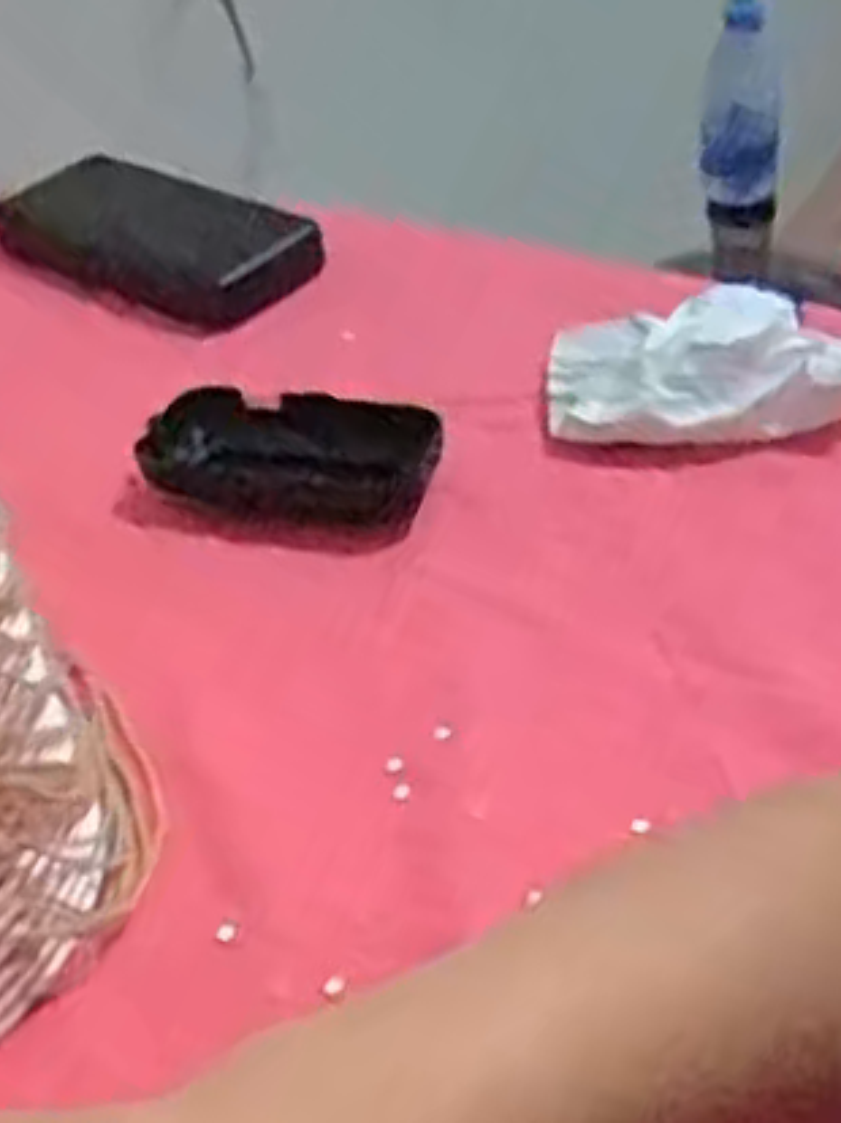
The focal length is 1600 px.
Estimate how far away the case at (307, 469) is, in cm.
59.5
